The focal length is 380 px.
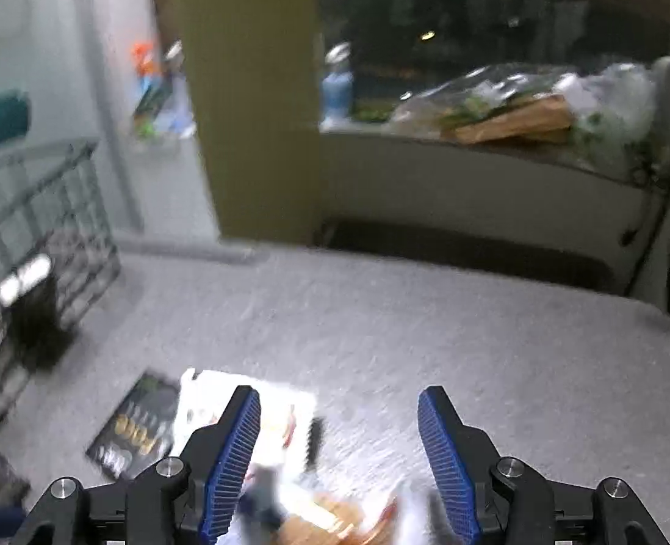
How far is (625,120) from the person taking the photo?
1.830ft

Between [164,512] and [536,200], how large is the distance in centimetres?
79.3

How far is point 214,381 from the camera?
16.6 centimetres

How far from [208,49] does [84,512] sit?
42.9 cm

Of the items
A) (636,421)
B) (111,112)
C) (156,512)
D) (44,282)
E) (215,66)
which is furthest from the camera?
(111,112)

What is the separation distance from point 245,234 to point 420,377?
38.9 cm

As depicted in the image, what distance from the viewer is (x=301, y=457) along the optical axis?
14.4cm

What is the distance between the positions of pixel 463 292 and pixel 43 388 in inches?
11.74

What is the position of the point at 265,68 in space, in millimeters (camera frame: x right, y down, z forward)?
(-100, -294, 477)

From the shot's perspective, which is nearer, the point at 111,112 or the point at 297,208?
the point at 297,208

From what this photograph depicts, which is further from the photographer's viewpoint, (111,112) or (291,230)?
(111,112)

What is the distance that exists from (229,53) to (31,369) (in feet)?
1.291

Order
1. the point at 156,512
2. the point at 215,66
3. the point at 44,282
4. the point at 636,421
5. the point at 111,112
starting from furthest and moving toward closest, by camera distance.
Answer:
the point at 111,112
the point at 215,66
the point at 44,282
the point at 636,421
the point at 156,512

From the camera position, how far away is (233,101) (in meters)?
0.426

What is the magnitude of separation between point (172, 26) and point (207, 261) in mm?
942

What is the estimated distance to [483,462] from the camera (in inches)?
3.01

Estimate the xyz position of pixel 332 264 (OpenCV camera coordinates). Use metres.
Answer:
(-0.002, -0.006, 0.273)

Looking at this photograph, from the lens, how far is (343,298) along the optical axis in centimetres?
24.4

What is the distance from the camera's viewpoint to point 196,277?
0.888ft

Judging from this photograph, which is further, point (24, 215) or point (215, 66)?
point (24, 215)

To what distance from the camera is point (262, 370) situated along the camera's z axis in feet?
0.665

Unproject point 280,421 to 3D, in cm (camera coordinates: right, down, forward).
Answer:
(-2.4, 6.5, 15.6)

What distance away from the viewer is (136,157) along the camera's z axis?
0.919 metres
